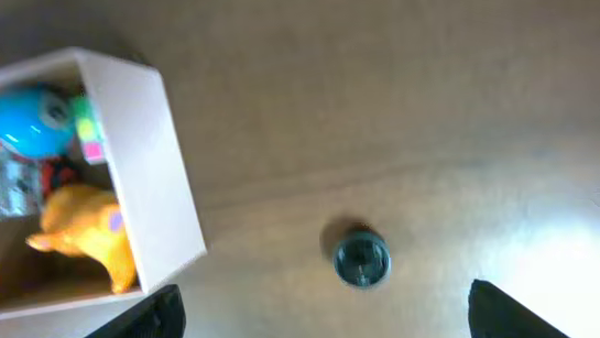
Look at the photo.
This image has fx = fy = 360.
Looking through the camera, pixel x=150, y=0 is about 358 mm away.
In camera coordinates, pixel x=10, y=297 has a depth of 348 mm.
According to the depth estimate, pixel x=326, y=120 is 338 mm from the camera.
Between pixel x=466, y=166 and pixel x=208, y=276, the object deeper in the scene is pixel x=208, y=276.
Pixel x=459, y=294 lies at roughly 331 mm from the camera.
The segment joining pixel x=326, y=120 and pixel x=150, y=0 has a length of 211 mm.
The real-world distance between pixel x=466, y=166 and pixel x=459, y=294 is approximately 122 mm.
